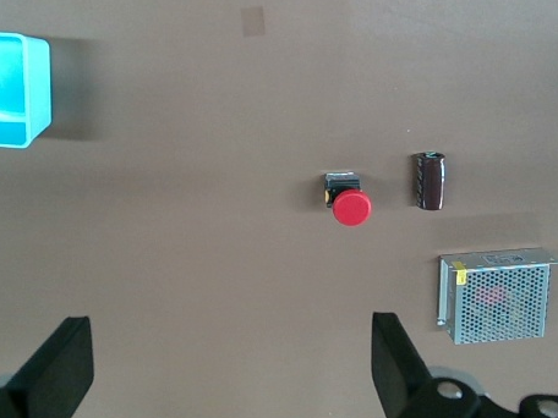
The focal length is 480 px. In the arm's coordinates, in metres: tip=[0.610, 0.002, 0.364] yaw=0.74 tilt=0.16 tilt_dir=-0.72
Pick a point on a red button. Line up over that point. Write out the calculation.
Red button: at (351, 208)
Where the gripper would land: (248, 119)
Gap right in the picture ≈ 0.103 m
Gap up in the picture ≈ -0.079 m
Picture right, in the arm's axes = (cos(yaw), sin(yaw)) = (cos(0.74), sin(0.74)) = (0.738, 0.674)
Picture up, in the arm's axes = (-sin(yaw), cos(yaw)) = (-0.674, 0.738)
Move = gap right · picture right + gap up · picture up = 0.103 · (0.738, 0.674) + (-0.079) · (-0.674, 0.738) = (0.129, 0.011) m
Target = tip + move = (0.610, 0.002) + (0.129, 0.011) = (0.739, 0.013) m
Length of the move = √(0.129² + 0.011²) = 0.129 m
Already lined up (within 0.02 m)? 0.129 ≥ 0.02, so no
